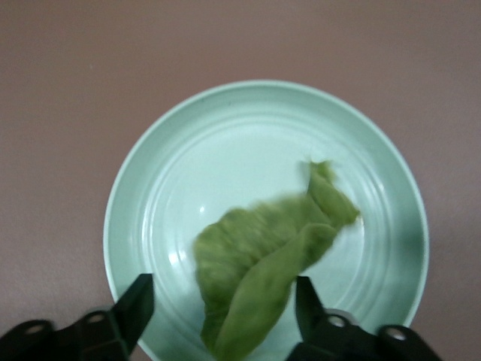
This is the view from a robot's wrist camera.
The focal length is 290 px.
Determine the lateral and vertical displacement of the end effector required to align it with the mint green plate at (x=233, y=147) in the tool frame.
0.1 inches right, then 3.3 inches up
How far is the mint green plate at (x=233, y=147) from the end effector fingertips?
4.1 inches
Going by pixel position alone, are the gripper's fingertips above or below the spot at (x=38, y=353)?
above
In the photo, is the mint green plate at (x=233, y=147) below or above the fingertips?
above
